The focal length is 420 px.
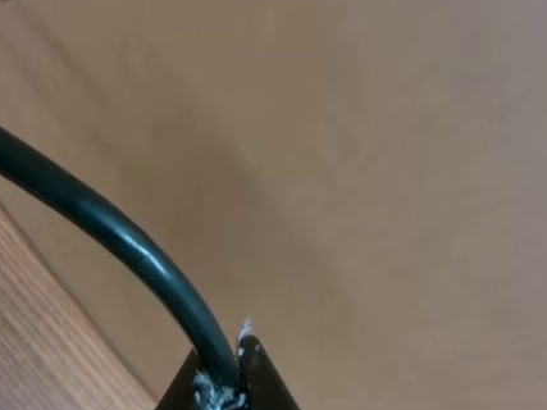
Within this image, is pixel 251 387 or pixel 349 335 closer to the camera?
pixel 251 387

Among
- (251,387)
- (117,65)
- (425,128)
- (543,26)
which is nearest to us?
(251,387)

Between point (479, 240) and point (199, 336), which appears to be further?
point (479, 240)

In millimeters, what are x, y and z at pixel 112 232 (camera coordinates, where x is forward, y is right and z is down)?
(66, -27, 5)

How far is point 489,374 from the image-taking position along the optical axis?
201 millimetres

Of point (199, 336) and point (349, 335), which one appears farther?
point (349, 335)

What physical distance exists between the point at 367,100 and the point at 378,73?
1.1cm

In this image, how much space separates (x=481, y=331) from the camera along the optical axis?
19.5cm

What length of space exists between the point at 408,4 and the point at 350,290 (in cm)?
13.1

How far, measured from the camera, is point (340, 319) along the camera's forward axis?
226mm

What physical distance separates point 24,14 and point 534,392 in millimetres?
336

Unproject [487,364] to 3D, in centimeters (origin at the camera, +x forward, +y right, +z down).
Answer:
(20.0, 9.8, 7.4)

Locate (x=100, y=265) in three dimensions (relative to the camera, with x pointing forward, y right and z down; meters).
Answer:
(0.306, -0.132, 0.046)

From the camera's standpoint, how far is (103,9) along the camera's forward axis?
213mm

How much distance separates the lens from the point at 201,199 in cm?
23.5

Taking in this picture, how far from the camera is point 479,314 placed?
0.192 metres

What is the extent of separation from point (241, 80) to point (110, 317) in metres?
0.229

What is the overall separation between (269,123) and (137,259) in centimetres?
14.0

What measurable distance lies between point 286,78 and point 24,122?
20.1 centimetres

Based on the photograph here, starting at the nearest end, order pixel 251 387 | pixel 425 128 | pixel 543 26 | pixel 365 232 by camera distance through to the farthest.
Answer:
pixel 251 387, pixel 543 26, pixel 425 128, pixel 365 232

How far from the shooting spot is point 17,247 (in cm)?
32.5

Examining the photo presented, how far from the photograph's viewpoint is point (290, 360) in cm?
25.5

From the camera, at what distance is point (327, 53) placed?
6.93 inches
